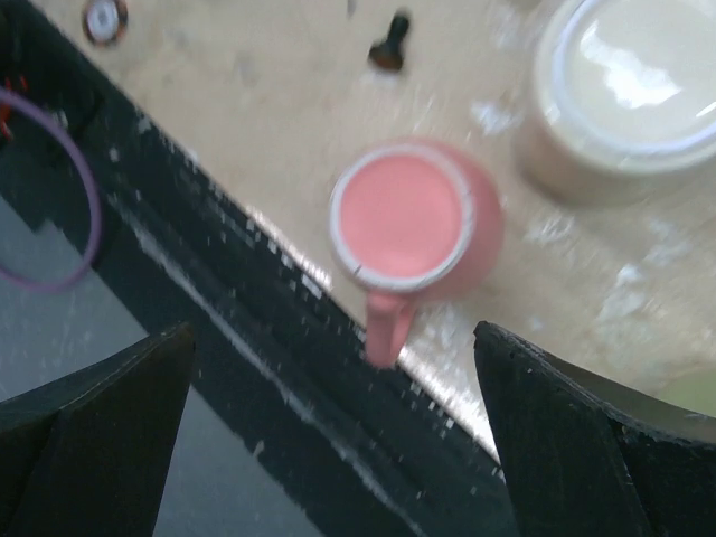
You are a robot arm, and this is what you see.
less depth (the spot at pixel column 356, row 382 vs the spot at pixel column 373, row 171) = the spot at pixel column 373, row 171
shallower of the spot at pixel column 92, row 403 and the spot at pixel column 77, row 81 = the spot at pixel column 92, row 403
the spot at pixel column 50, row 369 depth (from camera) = 35.5 centimeters
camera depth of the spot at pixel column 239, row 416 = 31.2 centimeters
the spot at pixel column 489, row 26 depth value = 27.4 centimeters
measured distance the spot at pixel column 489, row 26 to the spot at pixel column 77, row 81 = 28.7 centimeters
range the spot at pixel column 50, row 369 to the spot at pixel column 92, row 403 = 33.2 centimeters
